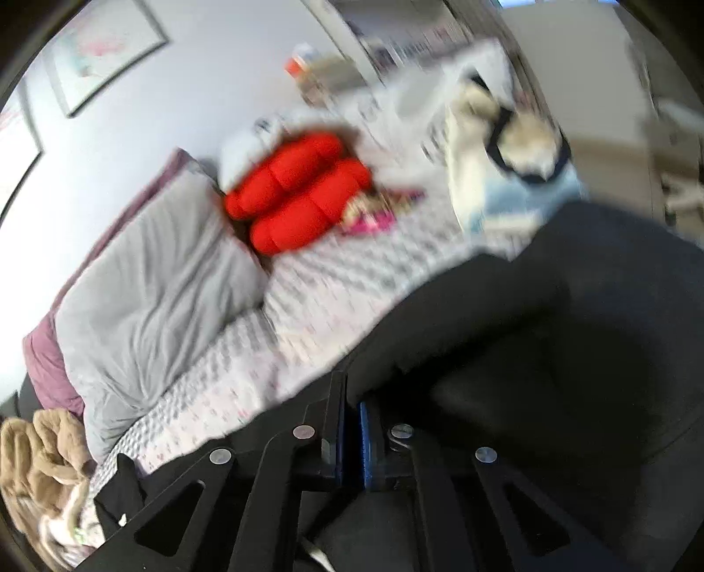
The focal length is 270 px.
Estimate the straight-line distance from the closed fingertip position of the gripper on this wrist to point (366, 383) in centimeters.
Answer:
2.9

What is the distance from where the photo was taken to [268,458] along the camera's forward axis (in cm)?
6.5

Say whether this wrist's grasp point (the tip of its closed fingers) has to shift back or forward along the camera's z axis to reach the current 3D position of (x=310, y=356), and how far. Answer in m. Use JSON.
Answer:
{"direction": "forward", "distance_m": 0.239}

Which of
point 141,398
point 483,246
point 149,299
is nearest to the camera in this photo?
point 483,246

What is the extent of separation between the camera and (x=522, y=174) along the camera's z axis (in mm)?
330

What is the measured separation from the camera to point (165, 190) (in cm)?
58.8

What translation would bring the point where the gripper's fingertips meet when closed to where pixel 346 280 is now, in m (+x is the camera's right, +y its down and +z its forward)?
(-0.013, -0.082, 0.313)

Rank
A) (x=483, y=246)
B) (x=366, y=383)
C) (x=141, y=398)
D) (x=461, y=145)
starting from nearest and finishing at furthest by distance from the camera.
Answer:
(x=366, y=383) → (x=483, y=246) → (x=461, y=145) → (x=141, y=398)

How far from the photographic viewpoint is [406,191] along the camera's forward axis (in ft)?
1.850

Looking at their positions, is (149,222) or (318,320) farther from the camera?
(149,222)

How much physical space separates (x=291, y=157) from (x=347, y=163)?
150mm

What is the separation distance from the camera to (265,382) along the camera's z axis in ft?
1.196

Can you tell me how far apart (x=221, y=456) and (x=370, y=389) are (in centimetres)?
6.0

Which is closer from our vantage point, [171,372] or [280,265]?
[171,372]

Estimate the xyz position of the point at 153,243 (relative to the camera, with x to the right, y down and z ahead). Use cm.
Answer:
(-54.6, -17.5, 57.6)

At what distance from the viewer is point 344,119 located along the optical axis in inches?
23.60

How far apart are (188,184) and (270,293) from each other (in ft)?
1.323

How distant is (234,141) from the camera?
0.630 m

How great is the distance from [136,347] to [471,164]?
0.823 m

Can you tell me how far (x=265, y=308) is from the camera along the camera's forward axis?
60.6cm

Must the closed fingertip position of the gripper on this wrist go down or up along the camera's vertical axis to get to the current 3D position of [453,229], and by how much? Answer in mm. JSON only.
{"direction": "up", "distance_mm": 164}

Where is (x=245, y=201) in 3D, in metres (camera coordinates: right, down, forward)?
(-0.271, -0.267, 0.604)

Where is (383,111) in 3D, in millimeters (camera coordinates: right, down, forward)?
(74, -491, 548)

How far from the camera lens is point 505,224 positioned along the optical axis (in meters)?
0.298

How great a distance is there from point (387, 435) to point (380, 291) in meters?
0.316

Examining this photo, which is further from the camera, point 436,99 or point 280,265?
point 280,265

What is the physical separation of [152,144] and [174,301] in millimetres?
657
